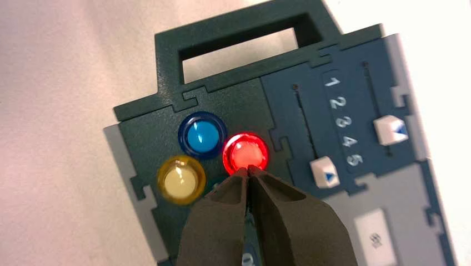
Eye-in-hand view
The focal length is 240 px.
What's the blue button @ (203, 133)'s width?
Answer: approximately 21 mm
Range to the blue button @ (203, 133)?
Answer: approximately 154 mm
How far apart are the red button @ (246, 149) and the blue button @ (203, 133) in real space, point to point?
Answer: approximately 31 mm
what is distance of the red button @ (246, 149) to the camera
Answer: approximately 159 mm
